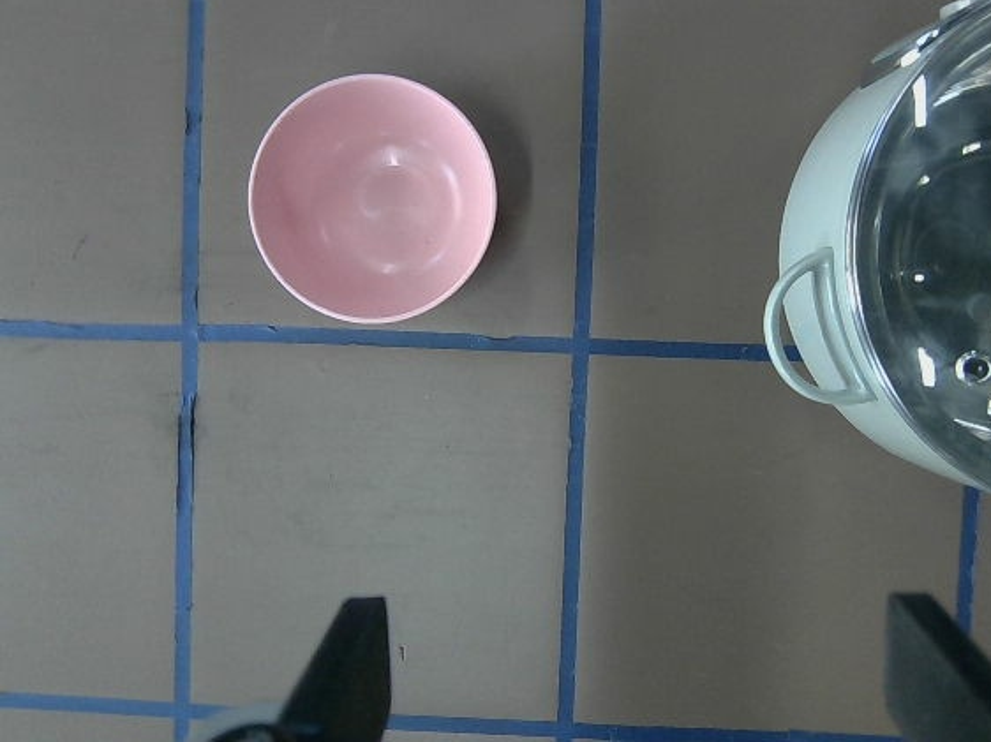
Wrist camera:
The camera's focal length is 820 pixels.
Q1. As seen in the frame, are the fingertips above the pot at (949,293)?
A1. No.

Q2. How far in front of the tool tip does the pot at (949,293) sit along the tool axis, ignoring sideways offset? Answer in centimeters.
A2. 28.7 centimeters.

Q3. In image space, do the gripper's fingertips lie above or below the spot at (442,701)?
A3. Above.

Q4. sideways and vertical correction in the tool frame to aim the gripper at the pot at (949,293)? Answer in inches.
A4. Right 7.6 inches / up 1.7 inches.

